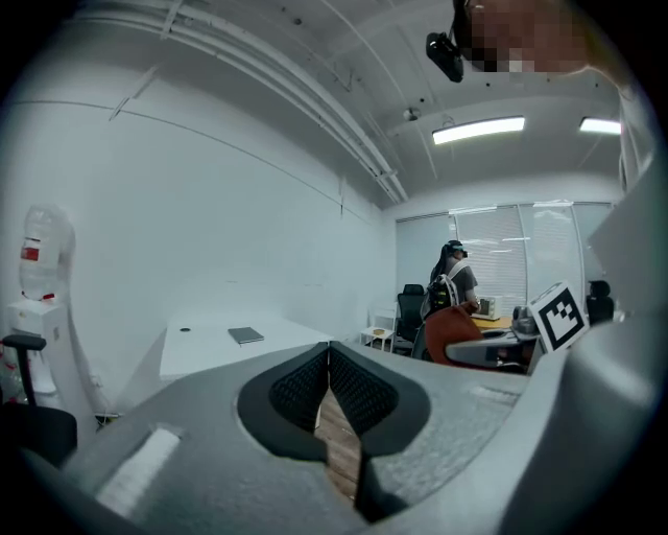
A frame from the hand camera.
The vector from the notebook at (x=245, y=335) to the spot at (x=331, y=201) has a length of 1.82 m.
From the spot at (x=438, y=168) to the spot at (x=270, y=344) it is 3.96 m.
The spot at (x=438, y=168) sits 2.60 m from the camera.
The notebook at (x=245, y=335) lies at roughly 0.83 m from the camera.
